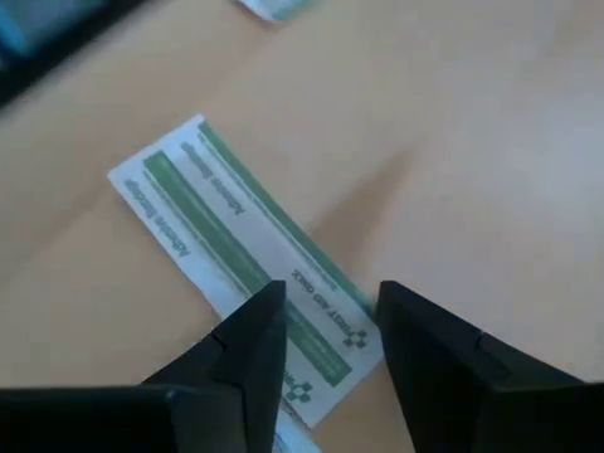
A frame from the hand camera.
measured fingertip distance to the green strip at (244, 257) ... 1.1 inches
